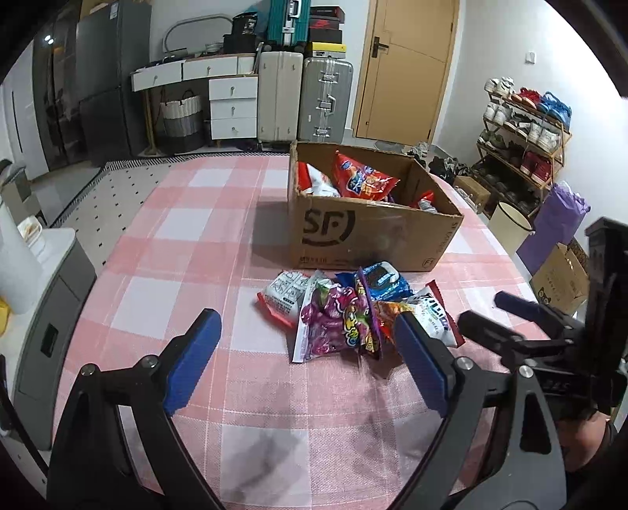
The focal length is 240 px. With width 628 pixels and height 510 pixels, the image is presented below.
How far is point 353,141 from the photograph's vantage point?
248.1 centimetres

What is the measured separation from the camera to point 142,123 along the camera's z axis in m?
1.692

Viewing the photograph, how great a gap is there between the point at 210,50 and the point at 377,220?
7.456 ft

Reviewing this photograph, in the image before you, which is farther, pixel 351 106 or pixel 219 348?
pixel 351 106

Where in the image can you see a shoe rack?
[526,137]

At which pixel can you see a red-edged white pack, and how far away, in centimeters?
[285,298], 27.8 centimeters

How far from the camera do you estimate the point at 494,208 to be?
1575mm

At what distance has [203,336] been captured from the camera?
0.092m

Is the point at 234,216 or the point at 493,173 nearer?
the point at 234,216

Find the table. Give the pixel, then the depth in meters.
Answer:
(177,255), 0.349 meters

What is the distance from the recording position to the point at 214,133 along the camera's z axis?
74.50 inches

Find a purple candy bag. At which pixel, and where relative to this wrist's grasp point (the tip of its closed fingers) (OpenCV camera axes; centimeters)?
[334,326], offset (2.7, 4.7, 11.0)

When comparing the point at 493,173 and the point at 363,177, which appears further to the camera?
the point at 493,173

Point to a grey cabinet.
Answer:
(47, 314)

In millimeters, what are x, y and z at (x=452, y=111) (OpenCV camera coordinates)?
(1737, -1639, 2210)

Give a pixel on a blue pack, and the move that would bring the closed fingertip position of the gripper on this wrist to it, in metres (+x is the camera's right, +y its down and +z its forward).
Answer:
[383, 279], offset (0.099, 0.007, 0.179)

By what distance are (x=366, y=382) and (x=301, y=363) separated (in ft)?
0.256

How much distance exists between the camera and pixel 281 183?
53.8 cm

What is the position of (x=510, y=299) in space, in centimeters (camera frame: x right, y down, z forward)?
(24.5, 6.3, 21.3)

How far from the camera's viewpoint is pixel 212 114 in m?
1.758

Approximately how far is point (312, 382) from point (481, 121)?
2758mm

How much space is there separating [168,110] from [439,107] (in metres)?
2.968

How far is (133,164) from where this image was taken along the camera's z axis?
1.739 metres
